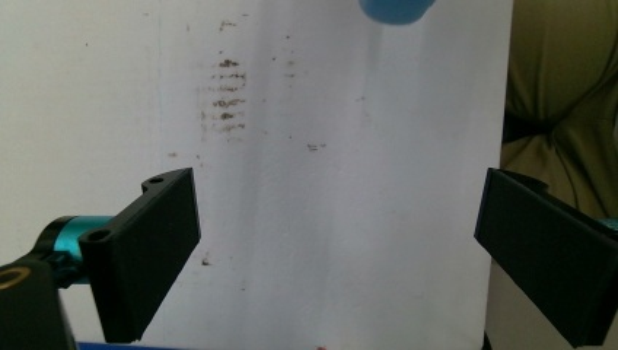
> Point (519, 232) or point (80, 155): which one is farther away from the camera? Format: JSON
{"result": "point (80, 155)"}
> For my depth test, please say which of point (595, 83) and point (13, 148) is the farther object. Format: JSON
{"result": "point (595, 83)"}
> Camera-to-point (9, 184) range in millimeters? Format: JSON
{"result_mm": 294}
> Camera distance of point (309, 200) in millimeters? Format: JSON
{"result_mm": 283}
> How much is the distance from point (519, 232) to point (9, 184) in millimeters? Format: JSON
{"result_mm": 397}
> What is the distance between the camera and point (196, 145) in millimeters? Format: JSON
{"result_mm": 283}
